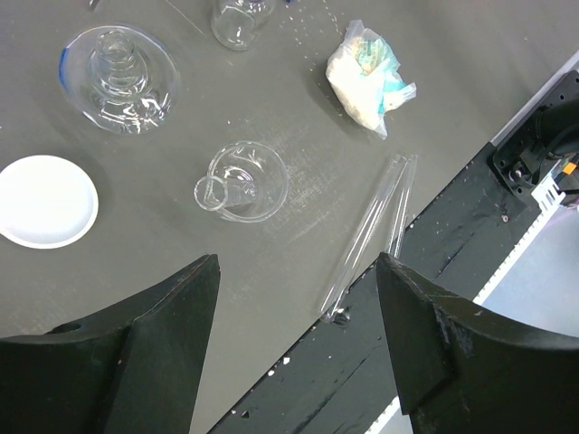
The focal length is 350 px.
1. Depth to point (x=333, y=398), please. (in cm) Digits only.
33.2
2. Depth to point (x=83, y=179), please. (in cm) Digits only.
25.4
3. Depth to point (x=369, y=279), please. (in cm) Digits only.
35.3
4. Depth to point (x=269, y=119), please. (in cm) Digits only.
32.6
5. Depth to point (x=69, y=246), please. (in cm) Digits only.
26.9
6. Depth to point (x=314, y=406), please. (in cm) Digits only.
32.6
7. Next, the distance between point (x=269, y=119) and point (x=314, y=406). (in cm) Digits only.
26.9
